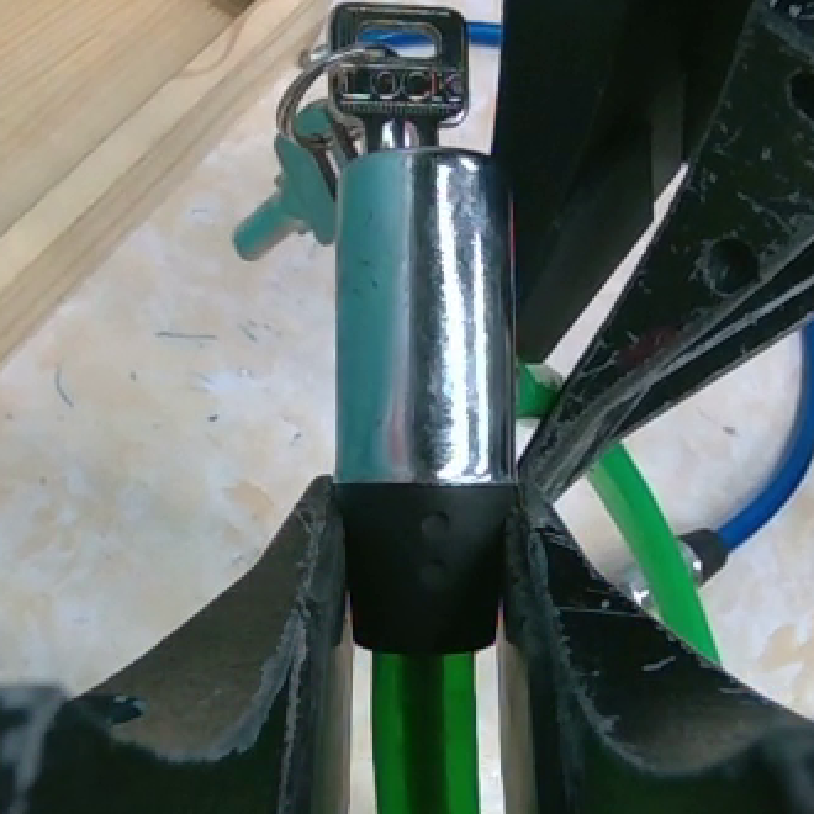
[INFO] est. length of the cylinder near (423, 196): 3.9 cm.
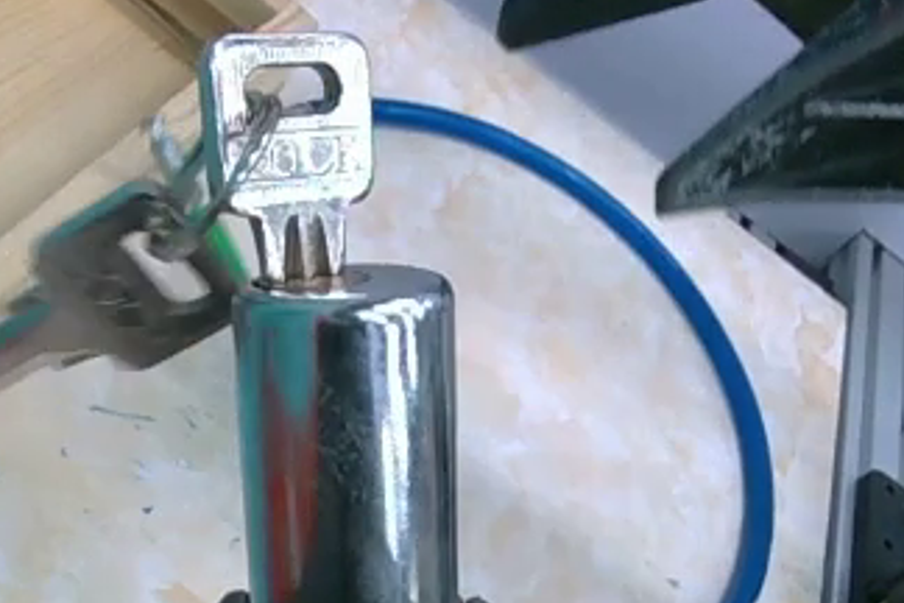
[INFO] est. length of the silver key near (294, 166): 2.3 cm.
